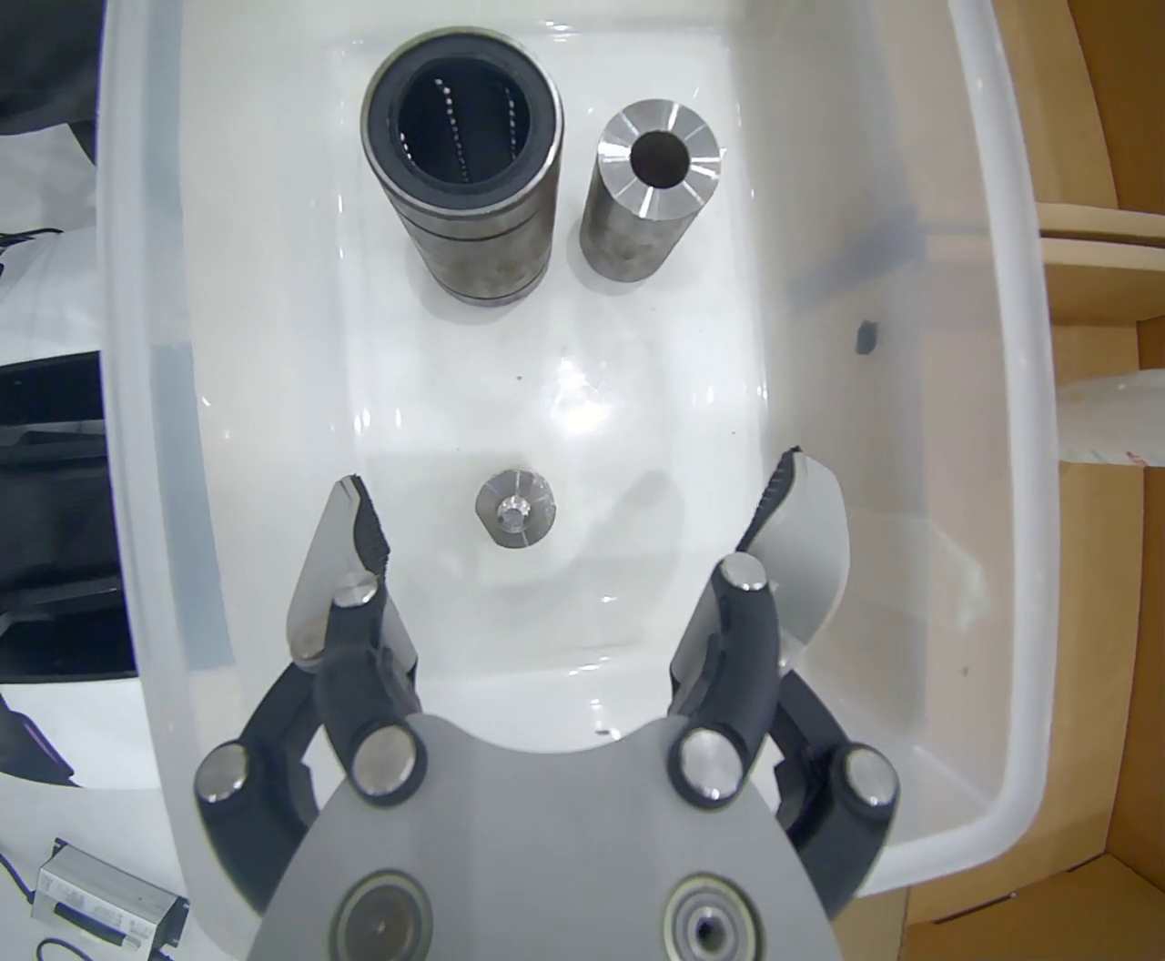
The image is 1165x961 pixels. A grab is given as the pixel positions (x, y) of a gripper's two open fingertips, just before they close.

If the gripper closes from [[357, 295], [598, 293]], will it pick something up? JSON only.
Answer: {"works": false, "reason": "slips"}

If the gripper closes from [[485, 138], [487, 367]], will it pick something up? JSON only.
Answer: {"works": false, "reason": "finger_hits_object"}

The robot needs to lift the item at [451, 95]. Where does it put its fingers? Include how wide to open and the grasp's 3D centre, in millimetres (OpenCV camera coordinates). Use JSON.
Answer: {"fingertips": [[358, 207], [590, 166]], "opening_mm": 74, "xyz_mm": [-29, -87, 134]}

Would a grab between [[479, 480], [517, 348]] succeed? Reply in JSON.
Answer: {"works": false, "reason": "finger_hits_object"}

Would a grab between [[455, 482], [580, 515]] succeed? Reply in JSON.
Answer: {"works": true}

